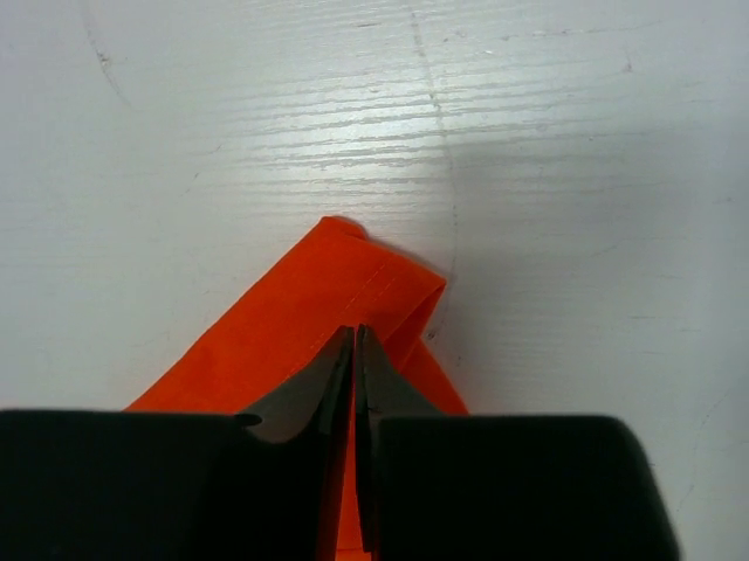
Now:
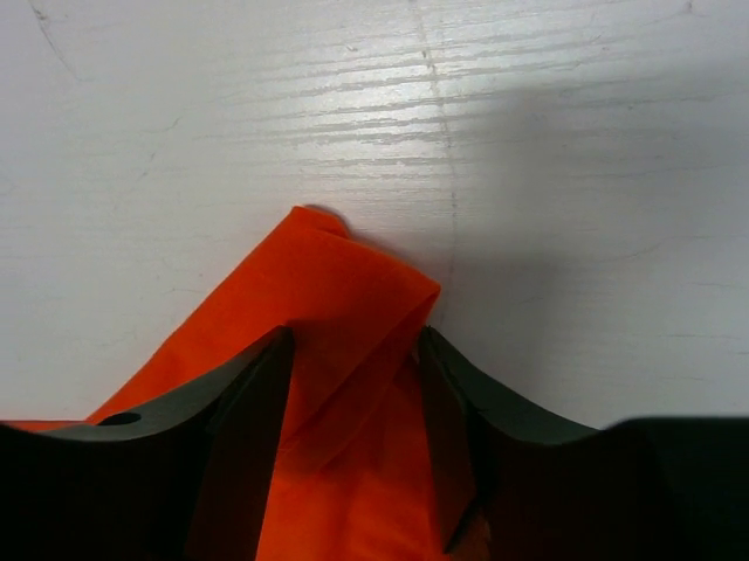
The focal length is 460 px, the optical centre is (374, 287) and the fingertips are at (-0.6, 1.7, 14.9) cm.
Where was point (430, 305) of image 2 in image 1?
[438, 296]
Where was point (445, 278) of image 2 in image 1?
[448, 274]
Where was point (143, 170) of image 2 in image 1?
[186, 187]
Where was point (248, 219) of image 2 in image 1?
[280, 228]
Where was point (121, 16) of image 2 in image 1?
[175, 60]
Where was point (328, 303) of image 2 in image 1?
[352, 297]
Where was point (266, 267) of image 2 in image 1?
[298, 268]
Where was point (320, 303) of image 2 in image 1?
[345, 297]
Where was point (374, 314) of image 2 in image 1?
[392, 304]
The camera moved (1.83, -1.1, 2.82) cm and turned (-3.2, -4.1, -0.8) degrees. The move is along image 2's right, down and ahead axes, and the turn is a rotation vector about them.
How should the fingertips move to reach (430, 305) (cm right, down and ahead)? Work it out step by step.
In image 1: (438, 296)
Lens distortion: small
Without the rotation = (438, 296) rotated by (3.2, 4.1, 0.8) degrees = (472, 271)
Shift in x = 472 - 430 = 42 px
Pixels from centre = 472 - 374 = 98 px
Depth = (focal length * move right - pixels from centre * move ahead) / shift = (460 * 1.83 - 98 * 2.82) / 42 = (841.8 - 276.36) / 42 = 565.44 / 42 = 13.5 cm
Right of the camera = (x - centre x) * depth / focal length = (430 - 374) * 13.5 / 460 = 1.6 cm
Down from the camera = (y - centre y) * depth / focal length = (305 - 287) * 13.5 / 460 = 0.5 cm
Offset = (right, down, depth) - fingertips = (1.6, 0.5, 13.5) - (-0.6, 1.7, 14.9) = (2.2, -1.2, -1.4) cm
Would closing now pinch that exact spot? no
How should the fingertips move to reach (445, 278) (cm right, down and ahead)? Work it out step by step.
In image 1: (448, 274)
Lens distortion: small
Without the rotation = (448, 274) rotated by (3.2, 4.1, 0.8) degrees = (483, 249)
Shift in x = 483 - 445 = 38 px
Pixels from centre = 483 - 374 = 109 px
Depth = (focal length * move right - pixels from centre * move ahead) / shift = (460 * 1.83 - 109 * 2.82) / 38 = (841.8 - 307.38) / 38 = 534.42 / 38 = 14.1 cm
Right of the camera = (x - centre x) * depth / focal length = (445 - 374) * 14.1 / 460 = 2.2 cm
Down from the camera = (y - centre y) * depth / focal length = (278 - 287) * 14.1 / 460 = -0.3 cm
Offset = (right, down, depth) - fingertips = (2.2, -0.3, 14.1) - (-0.6, 1.7, 14.9) = (2.8, -2.0, -0.8) cm
Would closing now pinch that exact spot? no
